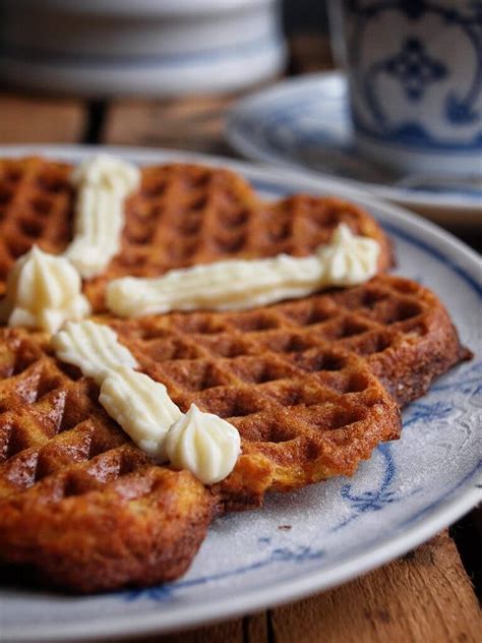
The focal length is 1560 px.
[request] what depth is the golden brown waffle at (300,373) at
[reply] 40.8 cm
[request] what depth is the point at (230,475) at
[reply] 36.7 cm
[request] what depth is the point at (302,223) at
[reply] 48.8 cm
[request] what depth is the white frosting stripe at (249,279) at
[reply] 44.4 cm
[request] what depth is the point at (387,376) at
[reply] 41.3 cm
[request] what depth is the point at (250,413) at
[reply] 39.4 cm
[request] So how far is the white frosting stripe at (249,279) from the golden brown waffle at (300,373)?
[reply] 4.6 cm
